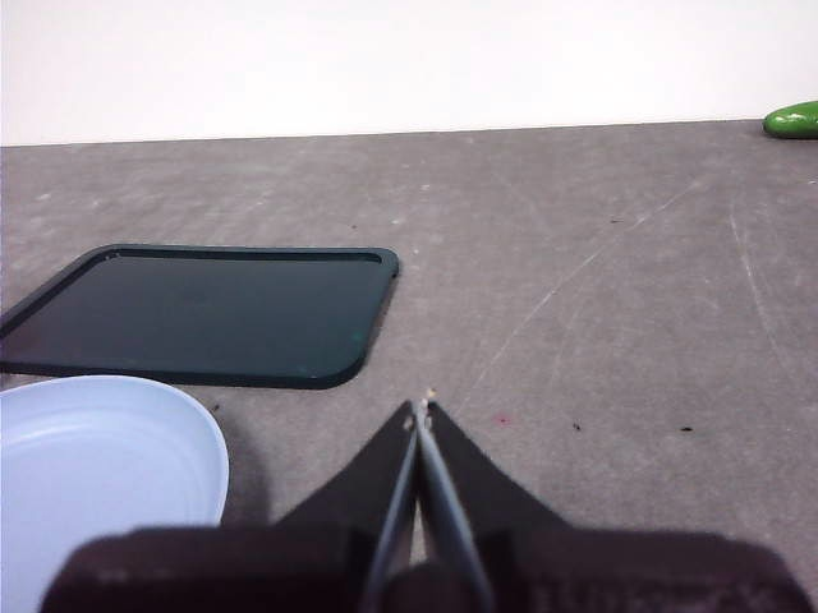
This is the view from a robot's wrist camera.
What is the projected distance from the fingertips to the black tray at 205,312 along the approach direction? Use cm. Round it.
27 cm

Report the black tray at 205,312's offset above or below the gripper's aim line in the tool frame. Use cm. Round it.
Down: 8 cm

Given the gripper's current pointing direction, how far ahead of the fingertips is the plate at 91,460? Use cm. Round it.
15 cm

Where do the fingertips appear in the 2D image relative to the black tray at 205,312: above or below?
Below

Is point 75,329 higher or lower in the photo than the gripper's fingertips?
Higher

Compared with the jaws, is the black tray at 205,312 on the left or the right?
Left

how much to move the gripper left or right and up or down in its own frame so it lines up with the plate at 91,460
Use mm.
Left: 171 mm / down: 113 mm

